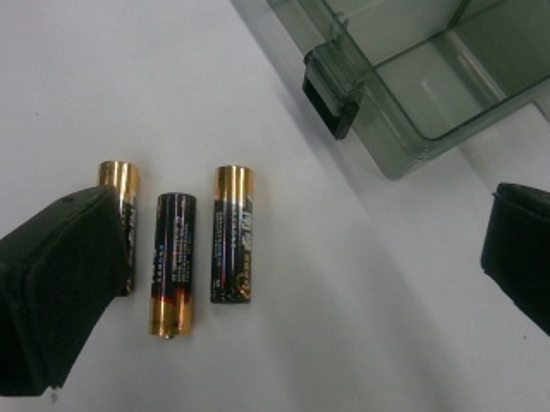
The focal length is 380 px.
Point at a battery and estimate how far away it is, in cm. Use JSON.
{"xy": [229, 256], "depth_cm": 13.0}
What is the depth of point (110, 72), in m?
0.159
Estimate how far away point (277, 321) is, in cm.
13.4
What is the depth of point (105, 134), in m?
0.152
